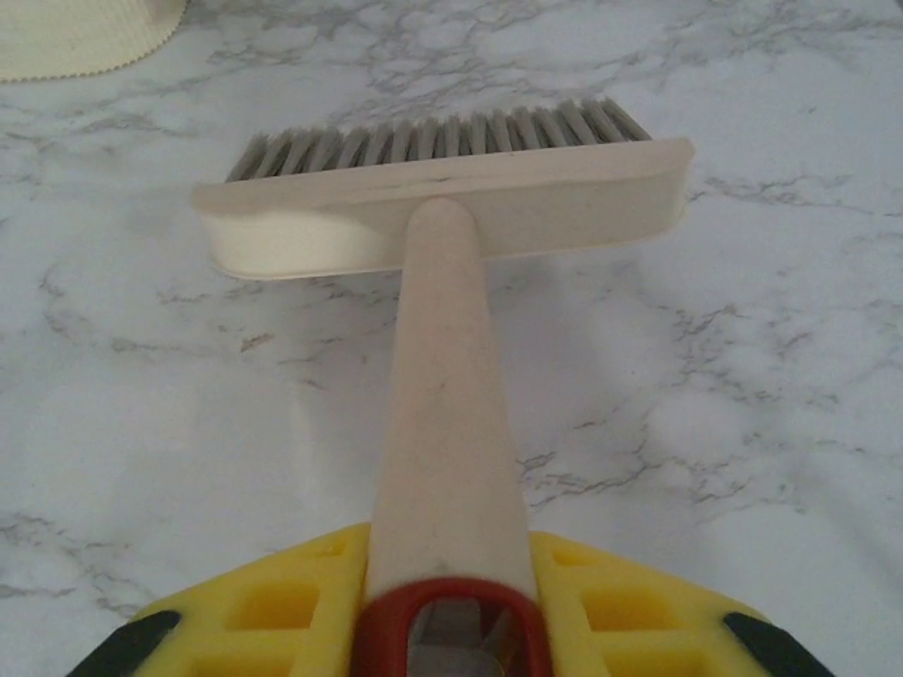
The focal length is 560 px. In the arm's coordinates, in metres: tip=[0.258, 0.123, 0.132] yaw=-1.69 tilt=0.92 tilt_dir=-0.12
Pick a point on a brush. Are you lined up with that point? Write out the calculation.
Brush: pixel (452, 212)
Where the gripper would land if it went straight down: (454, 557)
Error right in the picture ~ -0.001 m
Error up in the picture ~ 0.092 m
Picture right, in the arm's axes = (cos(yaw), sin(yaw)) = (cos(-1.69), sin(-1.69)) = (-0.119, -0.993)
Picture up, in the arm's axes = (-sin(yaw), cos(yaw)) = (0.993, -0.119)
Move = error right * picture right + error up * picture up = -0.001 * (-0.119, -0.993) + 0.092 * (0.993, -0.119) = (0.091, -0.010) m
Goal = tip + move = (0.258, 0.123) + (0.091, -0.010) = (0.349, 0.113) m
Distance to move = sqrt(0.091**2 + (-0.010)**2) = 0.092 m
Lined up (within 0.02 m)? 0.092 >= 0.02, so no
